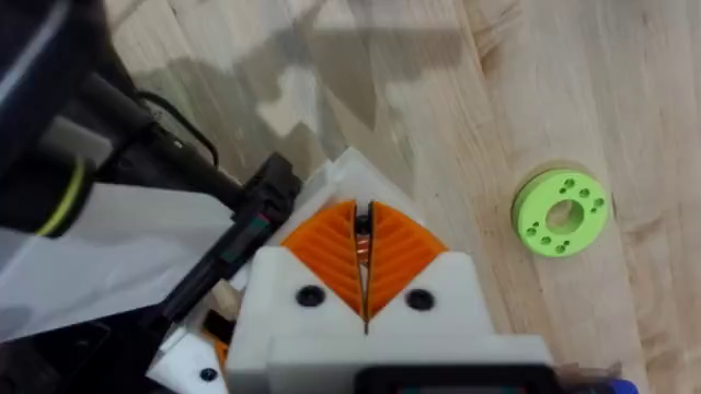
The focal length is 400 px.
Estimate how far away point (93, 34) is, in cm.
6.6
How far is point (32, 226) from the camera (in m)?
0.081
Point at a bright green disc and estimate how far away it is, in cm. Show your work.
Pixel: (563, 189)
Edges: (518, 233), (603, 190)
Span in the image = √((603 - 518)² + (233 - 190)²) = 95 px
Real span ≈ 8.8 cm
Depth = focal length × real span / span in the image = 400 × 8.8 / 95 = 37.1 cm
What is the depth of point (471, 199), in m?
0.397
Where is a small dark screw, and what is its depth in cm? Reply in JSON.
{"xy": [310, 294], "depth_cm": 14.1}
